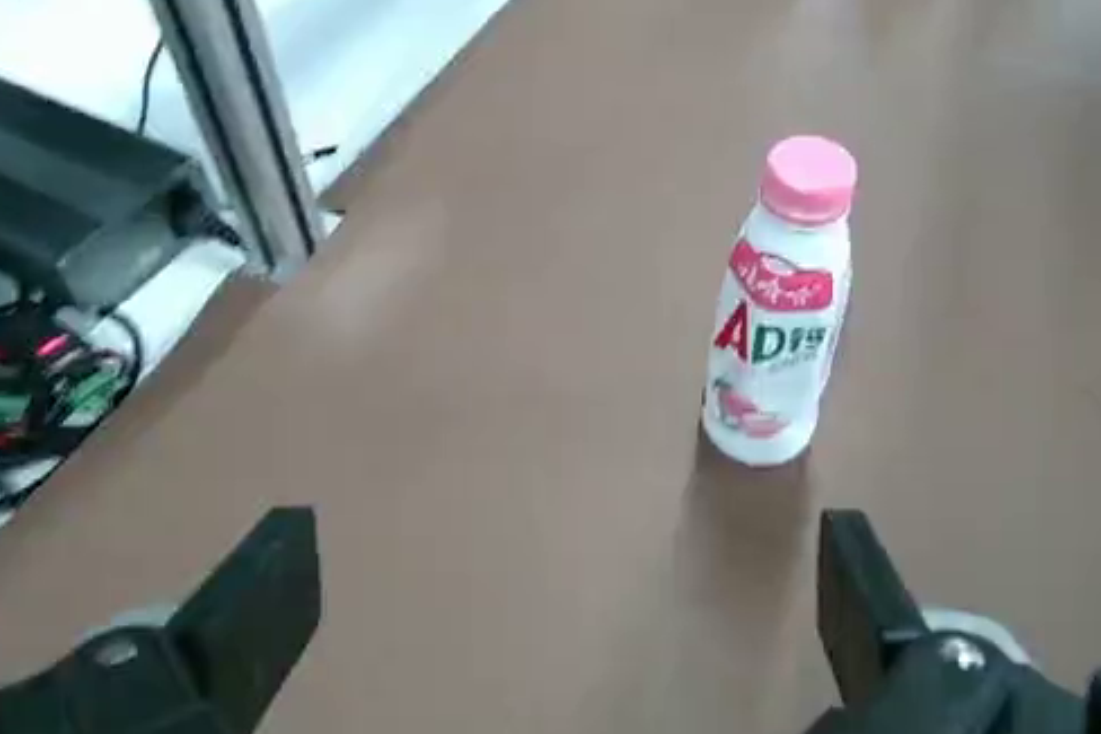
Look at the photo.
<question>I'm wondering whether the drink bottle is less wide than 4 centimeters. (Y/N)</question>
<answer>N</answer>
